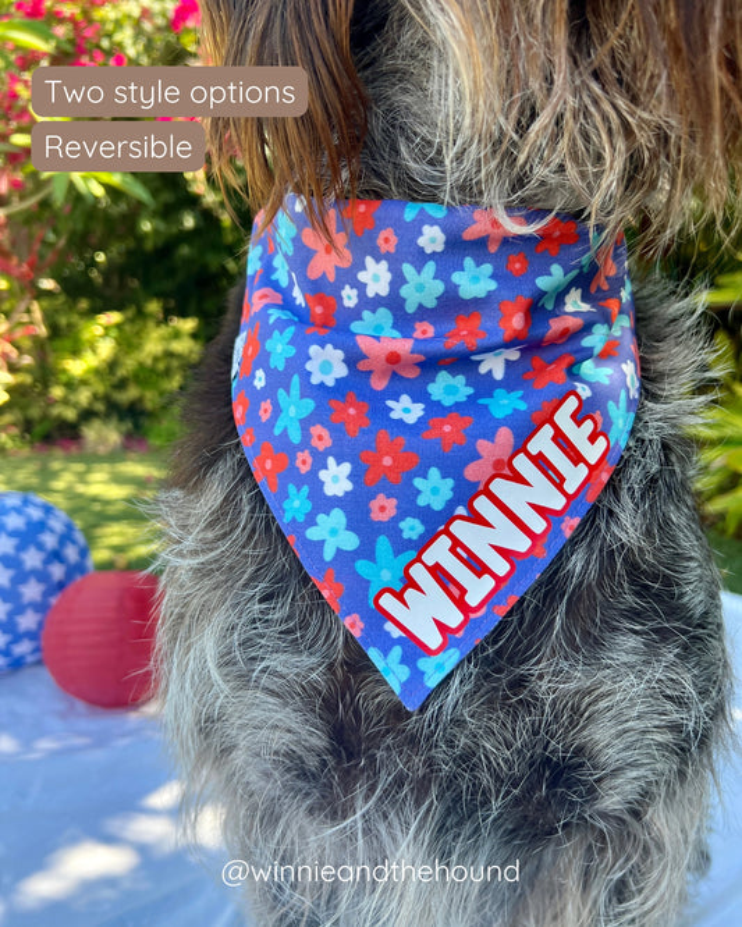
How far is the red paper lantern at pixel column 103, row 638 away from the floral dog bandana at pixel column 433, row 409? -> 613 millimetres
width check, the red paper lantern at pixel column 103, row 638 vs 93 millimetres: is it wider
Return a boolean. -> True
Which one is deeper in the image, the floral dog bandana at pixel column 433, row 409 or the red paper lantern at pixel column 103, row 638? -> The red paper lantern
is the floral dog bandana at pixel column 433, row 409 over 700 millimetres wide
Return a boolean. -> False
